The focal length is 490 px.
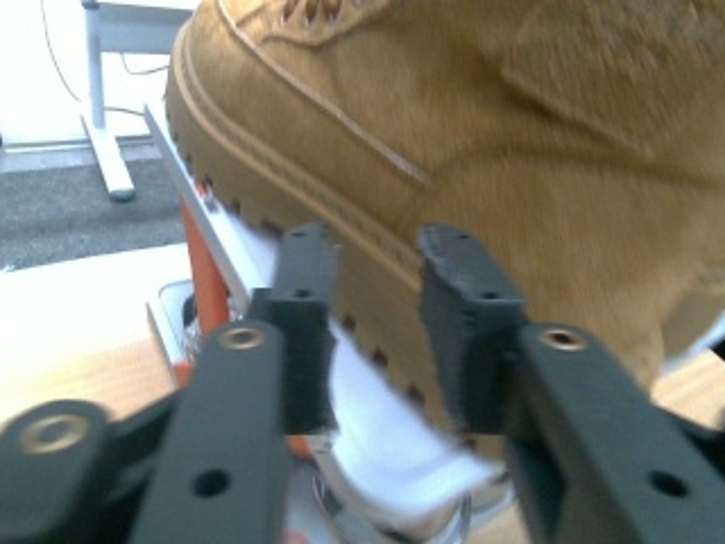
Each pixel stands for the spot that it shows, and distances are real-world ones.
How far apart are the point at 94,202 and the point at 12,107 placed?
1.702ft

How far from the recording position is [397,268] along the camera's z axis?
6.30 inches

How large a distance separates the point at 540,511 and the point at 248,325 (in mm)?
51

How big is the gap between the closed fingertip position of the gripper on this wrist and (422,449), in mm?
79

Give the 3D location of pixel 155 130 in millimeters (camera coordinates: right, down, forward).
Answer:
(-108, -74, 251)

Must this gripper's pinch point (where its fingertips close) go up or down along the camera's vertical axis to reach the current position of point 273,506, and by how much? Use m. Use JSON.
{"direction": "down", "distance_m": 0.029}

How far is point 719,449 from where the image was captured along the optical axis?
6.2cm

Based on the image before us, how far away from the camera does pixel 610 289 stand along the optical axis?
143 millimetres

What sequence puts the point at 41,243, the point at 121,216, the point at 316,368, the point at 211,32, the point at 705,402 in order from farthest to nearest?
the point at 121,216
the point at 41,243
the point at 705,402
the point at 211,32
the point at 316,368

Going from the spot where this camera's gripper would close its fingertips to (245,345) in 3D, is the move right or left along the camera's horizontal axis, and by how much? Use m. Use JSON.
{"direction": "left", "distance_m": 0.019}

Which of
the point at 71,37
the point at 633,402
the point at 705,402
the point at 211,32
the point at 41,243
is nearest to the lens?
the point at 633,402

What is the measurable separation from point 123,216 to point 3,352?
3.626ft

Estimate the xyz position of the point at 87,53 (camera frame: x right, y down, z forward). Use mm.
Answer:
(-782, -620, 1355)

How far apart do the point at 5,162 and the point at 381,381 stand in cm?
156.1

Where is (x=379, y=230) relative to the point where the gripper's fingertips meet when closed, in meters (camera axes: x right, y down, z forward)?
(0.005, -0.009, 0.057)

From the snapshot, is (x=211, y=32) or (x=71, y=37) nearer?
(x=211, y=32)

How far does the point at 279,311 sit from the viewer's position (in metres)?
0.084

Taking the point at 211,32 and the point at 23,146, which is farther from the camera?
the point at 23,146

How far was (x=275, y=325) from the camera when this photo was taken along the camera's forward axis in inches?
3.32

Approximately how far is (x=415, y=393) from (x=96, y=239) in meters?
1.277

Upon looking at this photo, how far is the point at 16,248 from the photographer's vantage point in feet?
3.706

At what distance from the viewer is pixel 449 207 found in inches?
6.00

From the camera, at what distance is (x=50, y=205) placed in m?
1.261

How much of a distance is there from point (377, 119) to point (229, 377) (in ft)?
0.383

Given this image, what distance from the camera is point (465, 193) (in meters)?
0.150

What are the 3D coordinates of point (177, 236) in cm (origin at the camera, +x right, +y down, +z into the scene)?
(-50.5, -9.6, 132.1)

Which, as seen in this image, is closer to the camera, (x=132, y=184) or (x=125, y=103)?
(x=132, y=184)
